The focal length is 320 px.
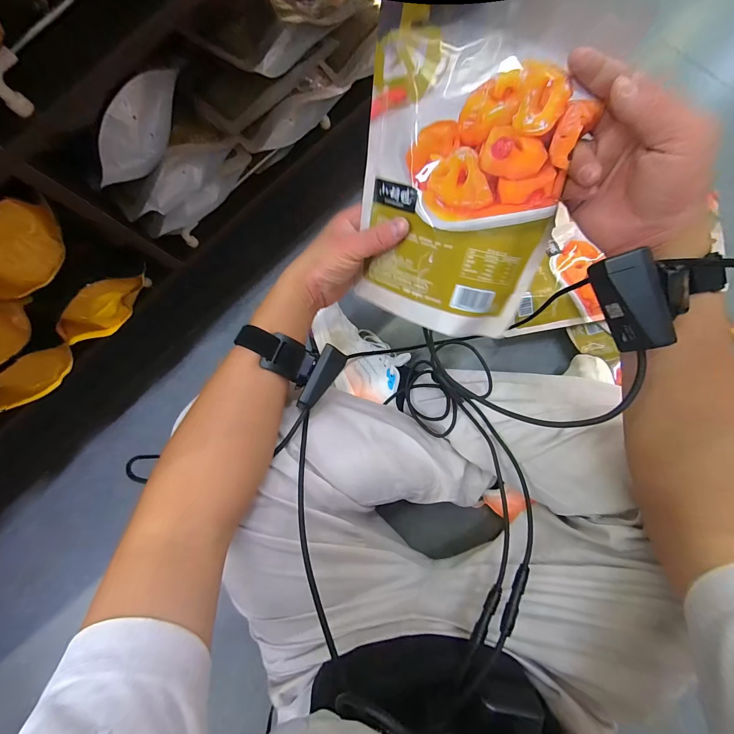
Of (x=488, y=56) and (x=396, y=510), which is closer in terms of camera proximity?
(x=488, y=56)

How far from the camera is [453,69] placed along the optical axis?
226 millimetres

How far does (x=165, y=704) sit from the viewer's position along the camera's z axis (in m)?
0.164

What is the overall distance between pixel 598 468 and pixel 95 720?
1.338ft

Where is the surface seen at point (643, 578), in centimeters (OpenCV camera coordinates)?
(25.0, 19.1, 28.8)

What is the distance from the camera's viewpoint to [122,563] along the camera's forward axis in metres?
0.220

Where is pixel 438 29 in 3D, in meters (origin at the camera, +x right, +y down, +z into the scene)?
(0.049, -0.232, 0.220)

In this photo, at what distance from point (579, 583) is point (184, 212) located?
2.003 ft

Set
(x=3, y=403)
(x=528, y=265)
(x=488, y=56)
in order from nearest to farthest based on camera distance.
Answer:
(x=488, y=56), (x=528, y=265), (x=3, y=403)

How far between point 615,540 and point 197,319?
27.36 inches

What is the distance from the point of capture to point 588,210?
26.7 centimetres

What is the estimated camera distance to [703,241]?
0.747ft

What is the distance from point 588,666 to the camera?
1.006 ft

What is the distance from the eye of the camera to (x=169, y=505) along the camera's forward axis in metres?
0.235

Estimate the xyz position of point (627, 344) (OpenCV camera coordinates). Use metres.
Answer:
(0.191, -0.016, 0.234)

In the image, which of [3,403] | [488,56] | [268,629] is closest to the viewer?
[488,56]

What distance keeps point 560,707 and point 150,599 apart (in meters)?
0.373

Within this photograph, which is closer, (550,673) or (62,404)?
(550,673)

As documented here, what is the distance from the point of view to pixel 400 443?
390 mm

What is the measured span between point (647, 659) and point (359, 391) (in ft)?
1.317

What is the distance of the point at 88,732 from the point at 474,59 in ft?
1.449

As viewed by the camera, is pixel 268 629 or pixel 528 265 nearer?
pixel 528 265

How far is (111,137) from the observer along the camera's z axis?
33.0 centimetres
